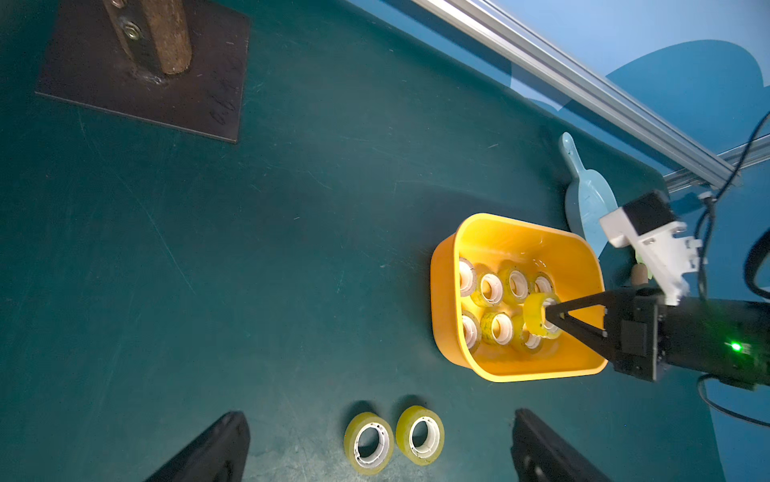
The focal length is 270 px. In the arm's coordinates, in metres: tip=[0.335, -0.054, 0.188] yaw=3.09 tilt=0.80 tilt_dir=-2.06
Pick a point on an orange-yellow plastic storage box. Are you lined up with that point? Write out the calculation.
Orange-yellow plastic storage box: at (490, 239)
Where the gripper would land, going straight down: (305, 357)
Offset right in the image ≈ 0.221 m
Offset up in the image ≈ 0.127 m
Image right, in the arm's axes = (cos(yaw), sin(yaw)) = (cos(3.09), sin(3.09)) = (-0.999, 0.052)
Image up, in the arm's axes = (-sin(yaw), cos(yaw)) = (-0.052, -0.999)
Move = offset right × image right + offset up × image up = 0.221 × (-0.999, 0.052) + 0.127 × (-0.052, -0.999) = (-0.227, -0.115) m
Target = tip + move = (0.335, -0.054) + (-0.227, -0.115) = (0.108, -0.169) m
Length of the move = √((-0.227)² + (-0.115)²) = 0.254 m
Lined up (within 0.02 m)? 0.254 ≥ 0.02, so no
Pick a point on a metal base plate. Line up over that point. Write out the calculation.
Metal base plate: at (86, 76)
Where the gripper would land, going straight down: (305, 357)
Offset right in the image ≈ -0.194 m
Offset up in the image ≈ 0.219 m
Image right, in the arm's axes = (cos(yaw), sin(yaw)) = (cos(3.09), sin(3.09)) = (-0.999, 0.052)
Image up, in the arm's axes = (-sin(yaw), cos(yaw)) = (-0.052, -0.999)
Move = offset right × image right + offset up × image up = -0.194 × (-0.999, 0.052) + 0.219 × (-0.052, -0.999) = (0.182, -0.229) m
Target = tip + move = (0.335, -0.054) + (0.182, -0.229) = (0.517, -0.283) m
Length of the move = √(0.182² + (-0.229)²) = 0.293 m
Already lined up (within 0.02 m)? 0.293 ≥ 0.02, so no
